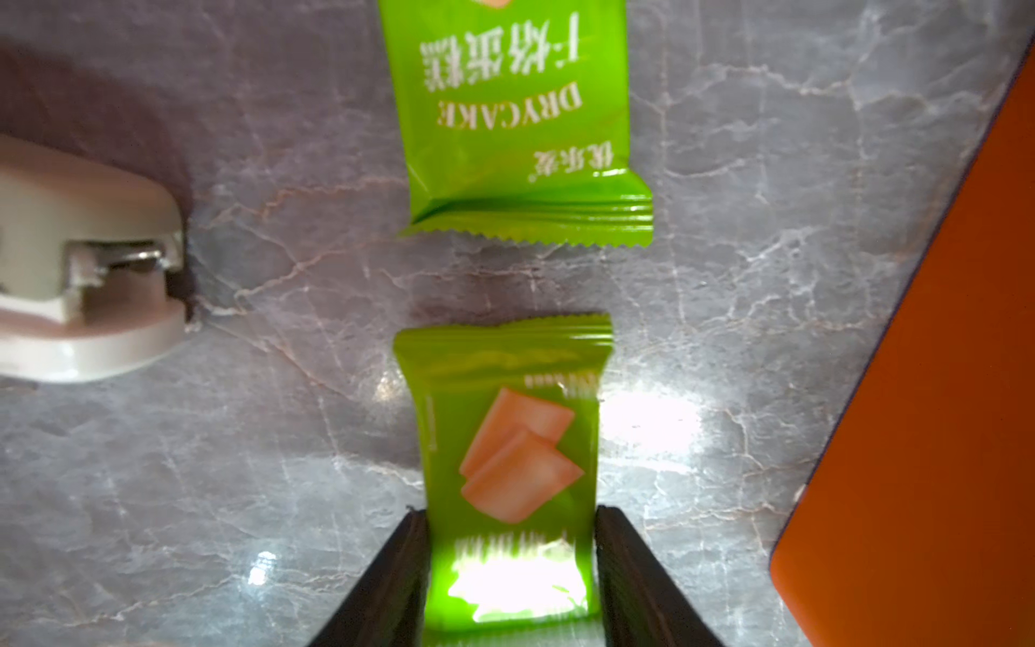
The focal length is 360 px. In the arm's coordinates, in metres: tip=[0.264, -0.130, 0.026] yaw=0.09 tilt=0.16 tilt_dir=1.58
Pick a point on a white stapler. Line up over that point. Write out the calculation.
White stapler: pixel (91, 227)
Where the gripper would land: (514, 527)
Error right in the image ≈ -0.075 m
Error up in the image ≈ 0.072 m
Image right, in the arm's axes = (cos(yaw), sin(yaw)) = (cos(0.09), sin(0.09)) = (0.996, 0.090)
Image up, in the arm's axes = (-sin(yaw), cos(yaw)) = (-0.090, 0.996)
Move = error right × image right + error up × image up = -0.075 × (0.996, 0.090) + 0.072 × (-0.090, 0.996) = (-0.081, 0.065) m
New position = tip + move = (0.264, -0.130) + (-0.081, 0.065) = (0.183, -0.065) m
Length of the move = √((-0.081)² + 0.065²) = 0.104 m
Lined up before moving (within 0.02 m)? 0.104 ≥ 0.02, so no
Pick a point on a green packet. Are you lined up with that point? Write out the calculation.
Green packet: pixel (508, 79)
Where the gripper would land: (514, 527)
Error right in the image ≈ 0.000 m
Error up in the image ≈ 0.095 m
Image right, in the arm's axes = (cos(yaw), sin(yaw)) = (cos(0.09), sin(0.09)) = (0.996, 0.090)
Image up, in the arm's axes = (-sin(yaw), cos(yaw)) = (-0.090, 0.996)
Move = error right × image right + error up × image up = 0.000 × (0.996, 0.090) + 0.095 × (-0.090, 0.996) = (-0.009, 0.095) m
New position = tip + move = (0.264, -0.130) + (-0.009, 0.095) = (0.255, -0.035) m
Length of the move = √((-0.009)² + 0.095²) = 0.095 m
Lined up (within 0.02 m)? 0.095 ≥ 0.02, so no
